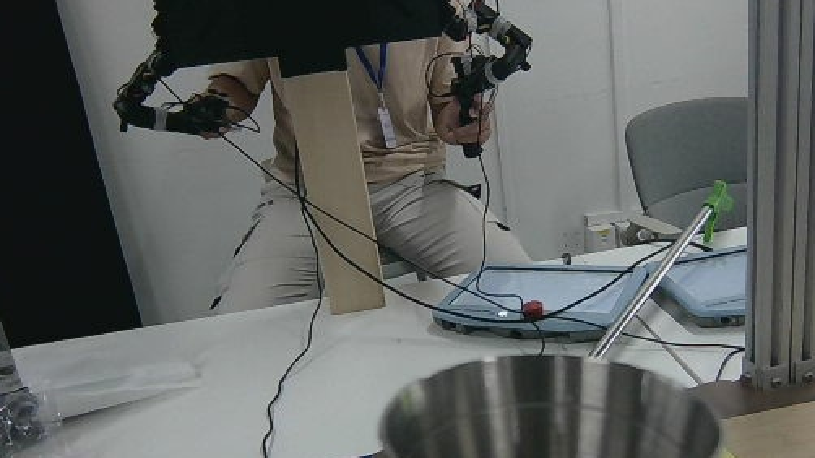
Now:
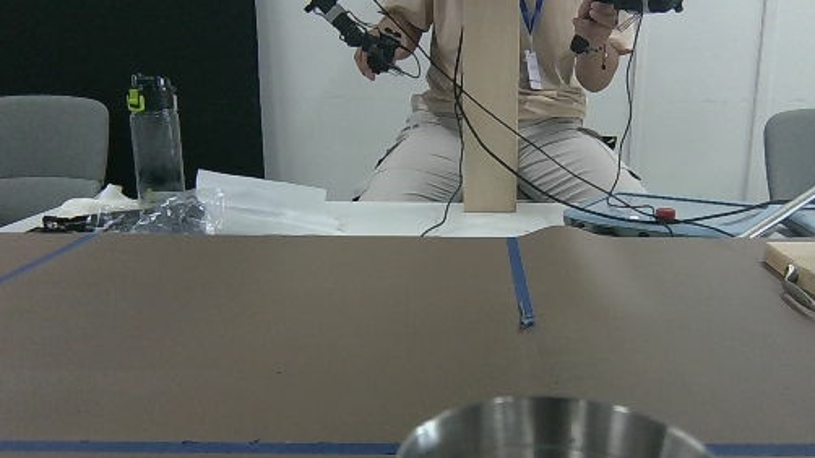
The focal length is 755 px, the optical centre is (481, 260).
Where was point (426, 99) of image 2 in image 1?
[276, 167]
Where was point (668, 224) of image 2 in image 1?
[536, 322]
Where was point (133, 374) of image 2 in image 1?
out of view
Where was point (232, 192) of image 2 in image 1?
[66, 367]
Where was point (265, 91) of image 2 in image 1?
[105, 156]
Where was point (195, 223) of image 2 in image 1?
[27, 426]
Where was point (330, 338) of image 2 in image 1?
out of view
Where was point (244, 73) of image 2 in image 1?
[76, 144]
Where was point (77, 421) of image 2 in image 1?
out of view
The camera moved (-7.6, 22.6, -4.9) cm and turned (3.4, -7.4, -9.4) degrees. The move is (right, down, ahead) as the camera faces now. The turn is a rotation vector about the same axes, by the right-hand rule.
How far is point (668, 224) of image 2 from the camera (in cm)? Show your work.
Match in image 1: (536, 322)
Lens distortion: small
Corrected for the turn = (536, 322) rotated by (-3.4, 7.4, 9.4) degrees = (621, 385)
Parallax in y = 385 - 224 = 161 px
Pixels from centre = 385 - 260 = 125 px
Depth = (focal length * move down - pixels from centre * move ahead) / parallax = (755 * 22.6 - 125 * (-4.9)) / 161 = (17063 - (-612.5)) / 161 = 17675.5 / 161 = 109.8 cm
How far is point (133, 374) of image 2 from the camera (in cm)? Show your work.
Match in image 1: out of view, so can't triangulate
Estimated depth ≈ 41.9 cm
